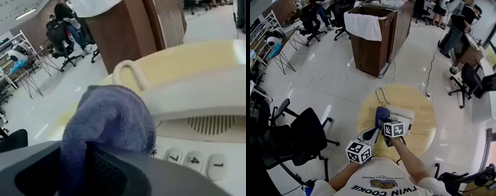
What's the distance from my viewpoint to pixel column 130, row 8?
(a) 27 centimetres (b) 58 centimetres (c) 6 centimetres (d) 13 centimetres
b
Can you measure the blue cloth located at column 107, row 123 to pixel column 70, row 129?
(a) 5 centimetres (b) 3 centimetres
b
From where the camera stands, is pixel column 114, row 3 or the blue cloth located at column 107, row 123 closer?
(a) pixel column 114, row 3 (b) the blue cloth located at column 107, row 123
b
Compare the depth of pixel column 70, row 129 and pixel column 110, row 78; which is closer to the camera?
(a) pixel column 70, row 129 (b) pixel column 110, row 78
a
